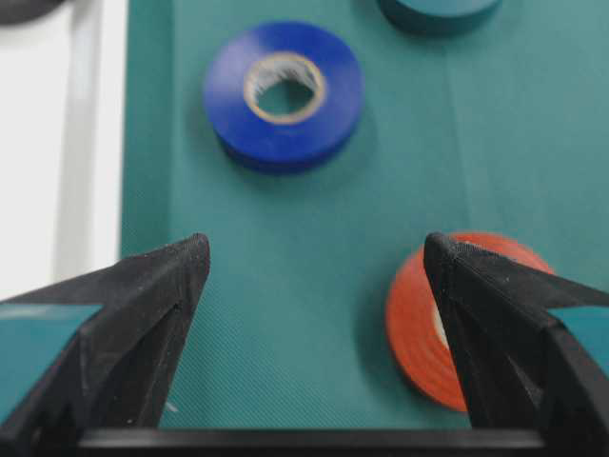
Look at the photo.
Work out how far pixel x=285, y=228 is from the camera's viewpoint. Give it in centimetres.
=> Around 28.2 cm.
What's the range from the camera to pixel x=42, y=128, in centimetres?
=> 30.0 cm from the camera.
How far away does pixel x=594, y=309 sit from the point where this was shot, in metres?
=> 0.103 m.
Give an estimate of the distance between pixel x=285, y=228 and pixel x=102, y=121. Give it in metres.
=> Straight line: 0.092 m.
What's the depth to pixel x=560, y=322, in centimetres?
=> I'd say 9.9 cm.
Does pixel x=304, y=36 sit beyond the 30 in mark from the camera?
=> no
